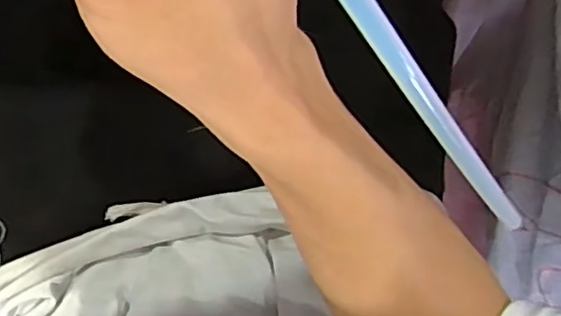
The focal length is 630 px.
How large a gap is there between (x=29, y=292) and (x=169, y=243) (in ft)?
0.356

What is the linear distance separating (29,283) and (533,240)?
0.417 metres

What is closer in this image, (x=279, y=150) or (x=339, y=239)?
(x=279, y=150)

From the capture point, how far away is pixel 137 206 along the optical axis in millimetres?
479

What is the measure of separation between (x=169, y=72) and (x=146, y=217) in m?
0.304

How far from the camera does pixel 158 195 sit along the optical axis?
48.2cm

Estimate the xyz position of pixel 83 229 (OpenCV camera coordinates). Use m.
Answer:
(-0.149, 0.053, 0.476)

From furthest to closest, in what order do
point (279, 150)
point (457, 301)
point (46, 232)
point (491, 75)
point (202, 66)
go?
point (491, 75) > point (46, 232) > point (457, 301) > point (279, 150) > point (202, 66)

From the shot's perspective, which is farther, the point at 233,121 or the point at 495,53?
the point at 495,53

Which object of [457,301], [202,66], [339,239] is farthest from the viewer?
[457,301]

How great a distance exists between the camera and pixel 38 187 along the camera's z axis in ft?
1.528

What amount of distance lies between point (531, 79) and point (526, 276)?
0.176 meters

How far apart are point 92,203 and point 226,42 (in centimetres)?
32.6

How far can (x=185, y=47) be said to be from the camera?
0.596 feet

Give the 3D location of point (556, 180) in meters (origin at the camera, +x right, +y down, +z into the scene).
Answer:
(0.233, 0.017, 0.548)

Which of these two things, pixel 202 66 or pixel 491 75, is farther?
pixel 491 75

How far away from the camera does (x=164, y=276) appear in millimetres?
465

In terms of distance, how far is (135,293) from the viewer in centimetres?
48.9

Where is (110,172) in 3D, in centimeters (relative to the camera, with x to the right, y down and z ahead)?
(-12.8, 1.0, 47.3)

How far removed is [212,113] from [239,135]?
15mm

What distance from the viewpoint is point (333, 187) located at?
0.797 feet

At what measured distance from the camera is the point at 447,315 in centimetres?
29.8

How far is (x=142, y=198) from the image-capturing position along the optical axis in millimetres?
483
